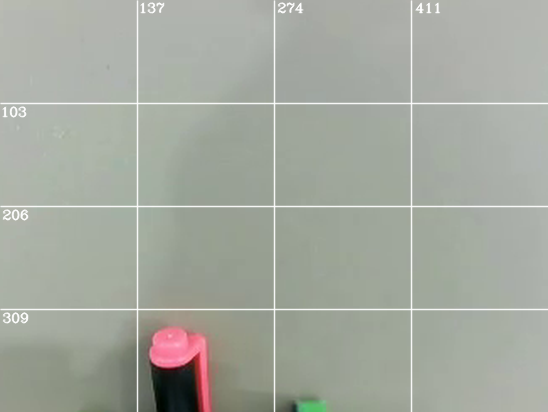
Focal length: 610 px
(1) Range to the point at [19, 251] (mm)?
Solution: The depth is 128 mm.
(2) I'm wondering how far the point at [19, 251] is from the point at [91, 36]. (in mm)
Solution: Around 50 mm, point to point.
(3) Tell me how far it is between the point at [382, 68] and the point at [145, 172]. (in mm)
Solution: Roughly 55 mm in a straight line.
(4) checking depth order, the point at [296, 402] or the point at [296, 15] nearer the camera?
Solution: The closer one is the point at [296, 15].
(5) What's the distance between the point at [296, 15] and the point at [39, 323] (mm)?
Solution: About 90 mm, straight-line.
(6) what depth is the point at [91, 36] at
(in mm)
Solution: 116 mm.
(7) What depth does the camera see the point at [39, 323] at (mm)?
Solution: That's 134 mm.
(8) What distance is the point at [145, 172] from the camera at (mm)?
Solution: 127 mm, roughly.
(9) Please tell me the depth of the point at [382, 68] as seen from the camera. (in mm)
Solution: It's about 128 mm away.
